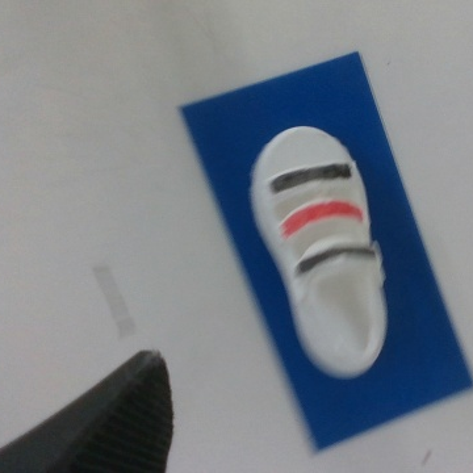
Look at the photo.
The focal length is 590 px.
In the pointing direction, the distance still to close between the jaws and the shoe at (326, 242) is 157 millimetres.
